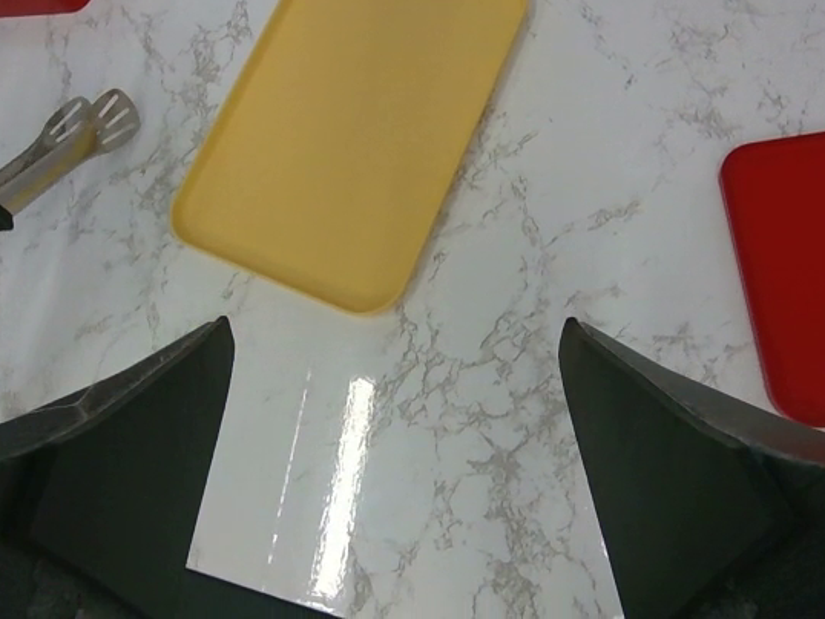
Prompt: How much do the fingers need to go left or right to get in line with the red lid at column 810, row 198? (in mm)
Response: 269 millimetres right, approximately.

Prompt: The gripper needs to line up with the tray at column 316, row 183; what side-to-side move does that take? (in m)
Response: About 0.064 metres left, I think.

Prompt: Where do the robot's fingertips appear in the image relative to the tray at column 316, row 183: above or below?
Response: In the image, the robot's fingertips are below the tray at column 316, row 183.

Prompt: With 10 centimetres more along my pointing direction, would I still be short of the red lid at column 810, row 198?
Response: Yes.

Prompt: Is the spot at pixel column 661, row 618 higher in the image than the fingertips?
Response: No.

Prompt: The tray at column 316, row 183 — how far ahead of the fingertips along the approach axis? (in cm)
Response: About 27.8 centimetres, forward only.

